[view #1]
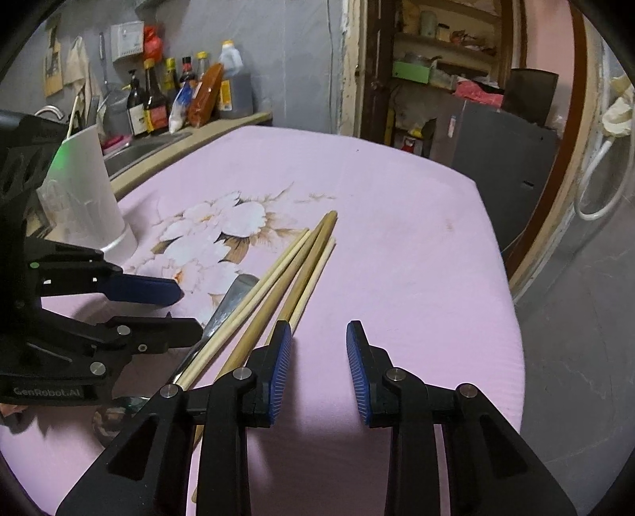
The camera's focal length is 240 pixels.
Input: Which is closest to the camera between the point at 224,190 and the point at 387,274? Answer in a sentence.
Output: Of the point at 224,190 and the point at 387,274, the lower depth value goes to the point at 387,274.
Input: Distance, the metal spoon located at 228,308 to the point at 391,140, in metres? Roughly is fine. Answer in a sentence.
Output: The distance separating the metal spoon located at 228,308 and the point at 391,140 is roughly 1.69 m.
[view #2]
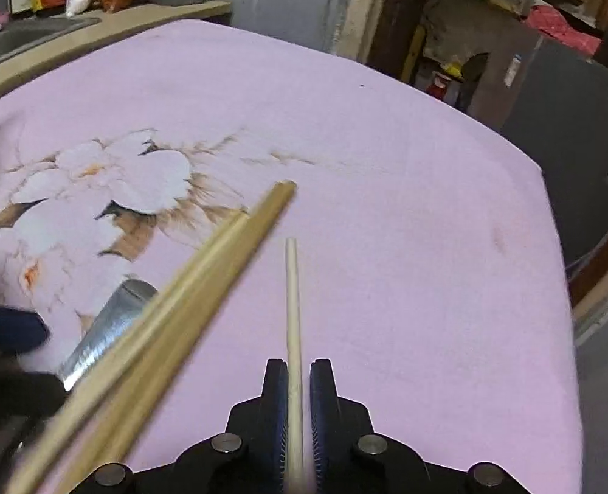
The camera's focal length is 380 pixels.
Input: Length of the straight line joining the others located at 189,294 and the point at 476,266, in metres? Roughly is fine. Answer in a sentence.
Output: A straight line from the others located at 189,294 to the point at 476,266 would be 0.15 m long.
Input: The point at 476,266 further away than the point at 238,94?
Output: No
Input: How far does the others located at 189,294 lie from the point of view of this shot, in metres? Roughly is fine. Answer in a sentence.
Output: From the viewpoint of this photo, the others located at 189,294 are 0.15 m away.
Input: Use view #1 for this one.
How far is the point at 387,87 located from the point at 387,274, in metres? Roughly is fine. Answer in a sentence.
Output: The vector from the point at 387,87 to the point at 387,274 has a length of 1.49 m.
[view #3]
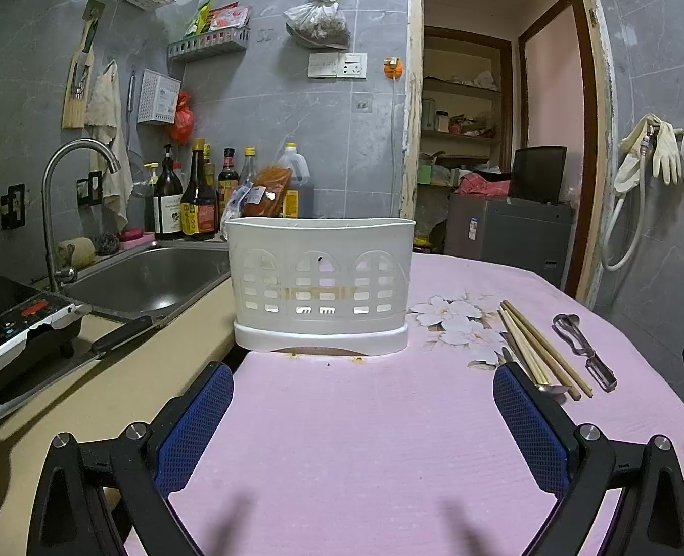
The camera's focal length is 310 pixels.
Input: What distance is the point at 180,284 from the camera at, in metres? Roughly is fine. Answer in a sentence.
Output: The estimated depth of the point at 180,284 from the camera is 0.71 m.
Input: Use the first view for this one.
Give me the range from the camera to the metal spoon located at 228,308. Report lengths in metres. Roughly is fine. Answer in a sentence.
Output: The metal spoon located at 228,308 lies at roughly 0.15 m from the camera.
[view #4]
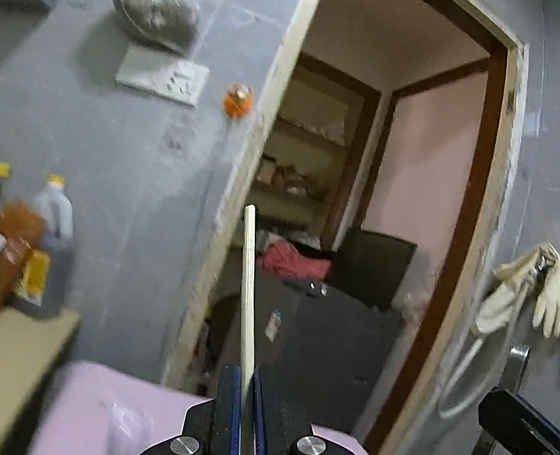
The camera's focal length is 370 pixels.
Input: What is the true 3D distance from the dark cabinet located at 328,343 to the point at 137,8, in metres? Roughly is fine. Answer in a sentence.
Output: The dark cabinet located at 328,343 and the point at 137,8 are 1.15 m apart.
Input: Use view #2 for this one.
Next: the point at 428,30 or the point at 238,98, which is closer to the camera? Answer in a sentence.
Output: Comparing how far the point at 428,30 and the point at 238,98 are from the camera, the nearer is the point at 238,98.
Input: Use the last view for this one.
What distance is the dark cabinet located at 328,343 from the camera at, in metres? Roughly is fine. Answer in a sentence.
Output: In camera coordinates, the dark cabinet located at 328,343 has a depth of 1.23 m.
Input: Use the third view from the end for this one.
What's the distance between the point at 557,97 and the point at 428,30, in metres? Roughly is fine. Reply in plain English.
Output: Straight-line distance, the point at 557,97 to the point at 428,30: 1.03 m.
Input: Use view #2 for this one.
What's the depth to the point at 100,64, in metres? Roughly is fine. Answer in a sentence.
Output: The depth of the point at 100,64 is 0.30 m.
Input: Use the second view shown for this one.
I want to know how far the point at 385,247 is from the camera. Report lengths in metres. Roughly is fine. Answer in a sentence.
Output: The point at 385,247 appears at a camera distance of 0.18 m.
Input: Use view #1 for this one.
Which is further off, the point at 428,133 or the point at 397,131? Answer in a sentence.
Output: Out of the point at 428,133 and the point at 397,131, the one further from the camera is the point at 397,131.
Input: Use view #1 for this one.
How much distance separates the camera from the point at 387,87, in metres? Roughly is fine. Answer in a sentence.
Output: The distance between the lens and the point at 387,87 is 1.13 m.
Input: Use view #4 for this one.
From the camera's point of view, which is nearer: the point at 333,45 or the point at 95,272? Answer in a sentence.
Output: In the comparison between the point at 333,45 and the point at 95,272, the closer to the camera is the point at 95,272.
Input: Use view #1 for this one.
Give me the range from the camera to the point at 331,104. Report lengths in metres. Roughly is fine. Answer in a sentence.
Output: By my estimate, the point at 331,104 is 0.56 m from the camera.
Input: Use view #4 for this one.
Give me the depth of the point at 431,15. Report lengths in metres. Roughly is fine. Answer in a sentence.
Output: From where the picture was taken, the point at 431,15 is about 1.57 m away.
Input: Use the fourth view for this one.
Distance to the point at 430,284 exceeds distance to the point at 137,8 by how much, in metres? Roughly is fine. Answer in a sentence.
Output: Relative to the camera, the point at 430,284 is deeper than the point at 137,8 by 0.74 m.
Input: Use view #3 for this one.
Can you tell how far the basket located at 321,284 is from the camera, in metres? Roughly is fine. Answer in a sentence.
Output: In camera coordinates, the basket located at 321,284 has a depth of 0.28 m.
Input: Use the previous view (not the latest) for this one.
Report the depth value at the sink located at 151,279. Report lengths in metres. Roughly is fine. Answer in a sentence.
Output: The sink located at 151,279 appears at a camera distance of 0.68 m.
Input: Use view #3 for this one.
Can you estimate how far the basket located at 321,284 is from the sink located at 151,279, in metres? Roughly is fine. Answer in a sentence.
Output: The sink located at 151,279 and the basket located at 321,284 are 0.61 m apart.
